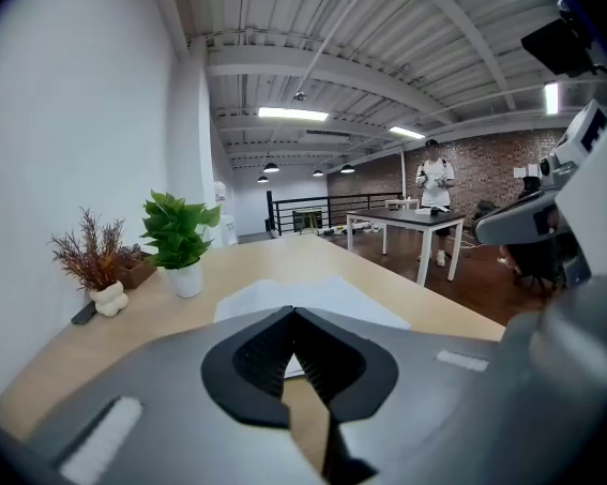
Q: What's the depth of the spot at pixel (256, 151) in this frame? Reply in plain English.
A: Judging by eye, the spot at pixel (256, 151) is 456 cm from the camera.
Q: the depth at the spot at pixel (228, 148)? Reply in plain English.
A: Measured from the camera, the spot at pixel (228, 148) is 421 cm away.
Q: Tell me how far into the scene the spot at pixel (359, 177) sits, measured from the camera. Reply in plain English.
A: The spot at pixel (359, 177) lies at roughly 574 cm from the camera.
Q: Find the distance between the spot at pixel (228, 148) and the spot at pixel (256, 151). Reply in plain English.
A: The spot at pixel (228, 148) and the spot at pixel (256, 151) sit about 89 cm from each other.
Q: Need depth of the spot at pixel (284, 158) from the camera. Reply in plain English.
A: From where the picture was taken, the spot at pixel (284, 158) is about 523 cm away.
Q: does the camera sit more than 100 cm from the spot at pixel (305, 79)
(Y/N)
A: Y
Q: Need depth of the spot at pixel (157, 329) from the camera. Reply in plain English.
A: The camera is separated from the spot at pixel (157, 329) by 26 cm.
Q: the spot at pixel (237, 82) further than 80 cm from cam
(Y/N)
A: Y
